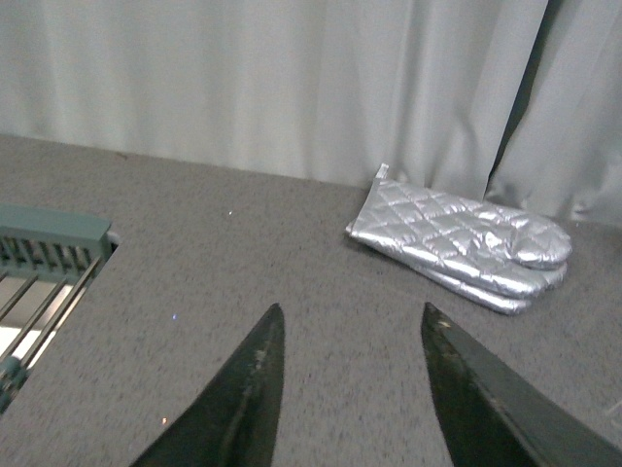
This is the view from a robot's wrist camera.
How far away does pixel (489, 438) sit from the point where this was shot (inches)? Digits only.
2.7

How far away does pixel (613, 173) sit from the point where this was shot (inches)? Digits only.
22.1

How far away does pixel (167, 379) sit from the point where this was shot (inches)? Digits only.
12.8

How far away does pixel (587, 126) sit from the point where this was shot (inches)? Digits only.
21.1

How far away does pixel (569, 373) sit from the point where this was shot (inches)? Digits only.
15.2

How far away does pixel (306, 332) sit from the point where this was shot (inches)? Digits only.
15.0

